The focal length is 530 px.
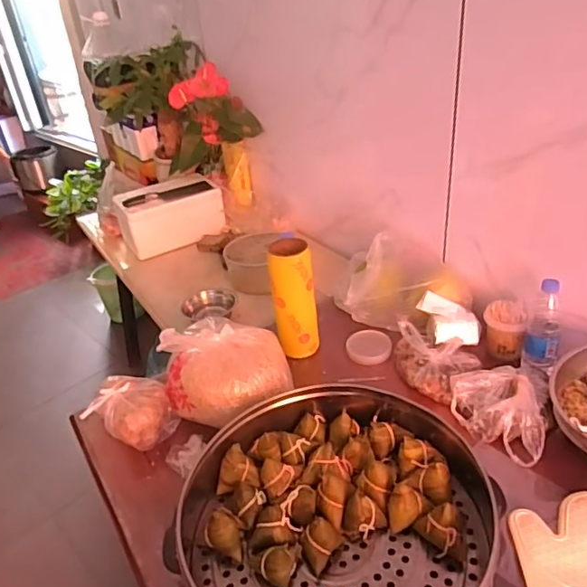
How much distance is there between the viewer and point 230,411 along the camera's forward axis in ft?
3.213

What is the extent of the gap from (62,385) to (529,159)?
7.284 ft

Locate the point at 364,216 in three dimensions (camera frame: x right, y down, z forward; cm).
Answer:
(20.5, -22.1, 153.2)

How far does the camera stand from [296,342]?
3.951 feet

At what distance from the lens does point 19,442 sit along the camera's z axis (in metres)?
2.229

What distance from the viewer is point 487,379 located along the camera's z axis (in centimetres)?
99.4

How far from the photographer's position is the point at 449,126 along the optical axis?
1153 millimetres

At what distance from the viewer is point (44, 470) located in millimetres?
2115

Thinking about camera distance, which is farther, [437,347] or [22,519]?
[22,519]

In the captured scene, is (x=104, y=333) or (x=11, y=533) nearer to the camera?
(x=11, y=533)

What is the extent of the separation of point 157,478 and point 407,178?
90.5 cm

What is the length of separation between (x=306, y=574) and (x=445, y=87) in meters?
0.971

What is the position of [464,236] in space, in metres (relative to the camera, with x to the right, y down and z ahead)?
(0.399, -0.133, 1.244)

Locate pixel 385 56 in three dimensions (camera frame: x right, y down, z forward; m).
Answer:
(0.212, -0.544, 1.228)

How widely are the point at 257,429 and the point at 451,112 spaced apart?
0.769 metres

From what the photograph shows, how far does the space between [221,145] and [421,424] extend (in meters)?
1.347

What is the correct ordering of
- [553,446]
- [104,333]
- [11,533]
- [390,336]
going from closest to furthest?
[553,446], [390,336], [11,533], [104,333]

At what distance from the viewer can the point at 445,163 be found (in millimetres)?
1205

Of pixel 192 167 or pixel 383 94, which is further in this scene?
pixel 192 167

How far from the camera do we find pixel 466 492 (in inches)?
34.14

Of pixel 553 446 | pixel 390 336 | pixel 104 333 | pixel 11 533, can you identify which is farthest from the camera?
pixel 104 333

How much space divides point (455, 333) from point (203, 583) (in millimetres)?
693

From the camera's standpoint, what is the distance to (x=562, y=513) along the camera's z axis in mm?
818
